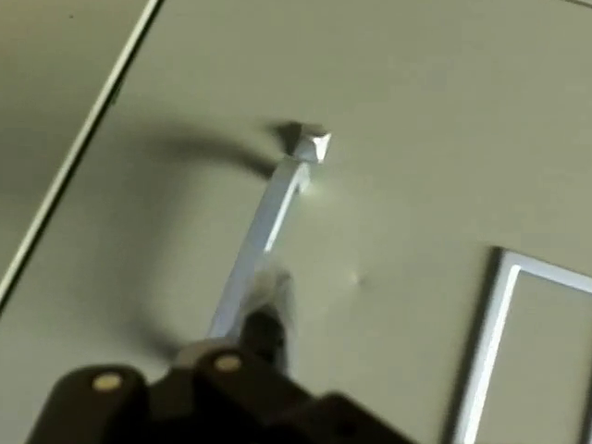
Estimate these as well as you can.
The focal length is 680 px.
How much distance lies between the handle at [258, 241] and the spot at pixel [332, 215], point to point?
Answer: 4.0 cm
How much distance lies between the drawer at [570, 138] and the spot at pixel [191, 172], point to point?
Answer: 19.5 cm
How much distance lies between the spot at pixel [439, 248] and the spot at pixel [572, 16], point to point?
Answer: 15.8 cm
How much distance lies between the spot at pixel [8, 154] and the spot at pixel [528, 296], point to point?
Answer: 25.8 cm
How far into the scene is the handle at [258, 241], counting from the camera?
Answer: 31.5 cm
